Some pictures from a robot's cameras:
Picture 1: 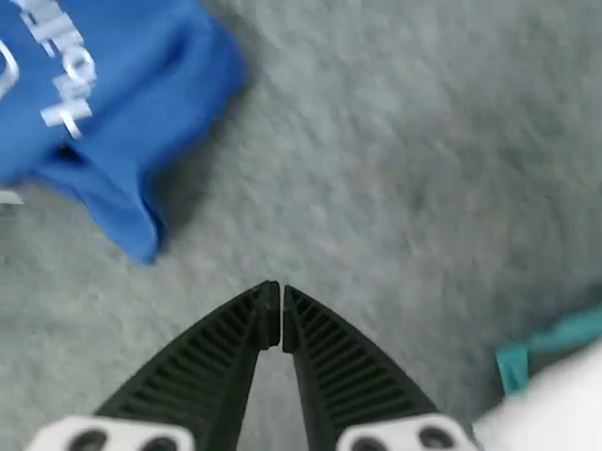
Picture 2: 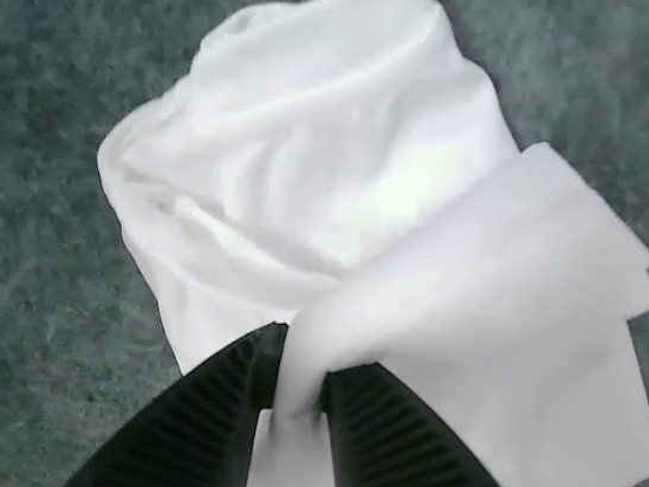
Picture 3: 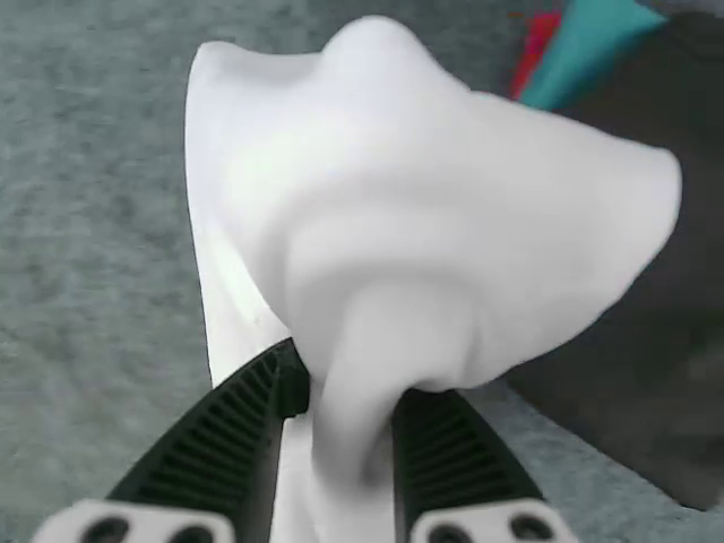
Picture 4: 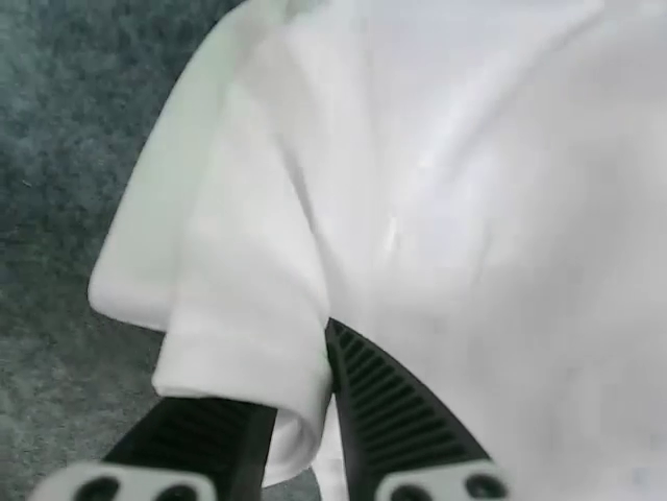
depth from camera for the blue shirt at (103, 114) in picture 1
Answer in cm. about 18.1cm
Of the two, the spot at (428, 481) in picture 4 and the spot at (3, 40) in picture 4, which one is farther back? the spot at (3, 40) in picture 4
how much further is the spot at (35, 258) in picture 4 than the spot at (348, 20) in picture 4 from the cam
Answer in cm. about 4.0cm
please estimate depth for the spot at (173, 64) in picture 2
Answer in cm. about 15.2cm
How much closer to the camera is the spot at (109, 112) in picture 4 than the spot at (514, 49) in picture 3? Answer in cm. 13.0cm
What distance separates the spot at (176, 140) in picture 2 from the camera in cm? about 15.0cm
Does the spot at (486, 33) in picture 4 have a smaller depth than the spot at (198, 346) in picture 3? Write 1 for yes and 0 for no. 1
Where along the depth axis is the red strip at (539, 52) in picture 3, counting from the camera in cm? about 24.4cm
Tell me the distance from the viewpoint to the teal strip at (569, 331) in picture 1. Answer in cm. about 22.1cm
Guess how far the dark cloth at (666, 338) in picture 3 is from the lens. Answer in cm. about 20.7cm
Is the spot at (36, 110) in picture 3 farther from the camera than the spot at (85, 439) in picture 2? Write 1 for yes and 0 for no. 1
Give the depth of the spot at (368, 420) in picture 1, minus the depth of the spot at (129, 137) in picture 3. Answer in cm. -18.3cm
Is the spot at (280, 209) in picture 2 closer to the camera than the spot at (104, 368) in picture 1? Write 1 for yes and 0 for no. 1
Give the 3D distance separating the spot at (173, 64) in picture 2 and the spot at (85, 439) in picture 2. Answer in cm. about 13.5cm
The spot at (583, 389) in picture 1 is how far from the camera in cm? about 17.9cm
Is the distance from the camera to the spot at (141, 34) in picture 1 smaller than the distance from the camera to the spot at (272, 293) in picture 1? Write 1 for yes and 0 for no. 0
